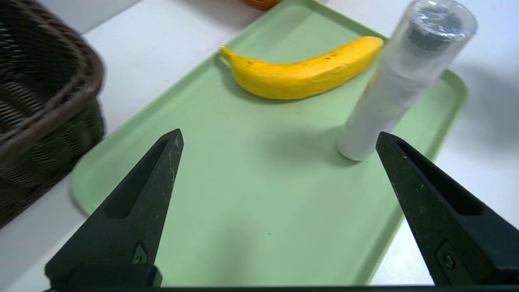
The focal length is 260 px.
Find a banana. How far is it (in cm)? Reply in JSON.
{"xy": [296, 80], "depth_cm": 27.6}
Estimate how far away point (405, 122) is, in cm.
29.5
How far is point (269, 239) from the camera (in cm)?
23.2
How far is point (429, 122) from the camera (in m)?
0.30
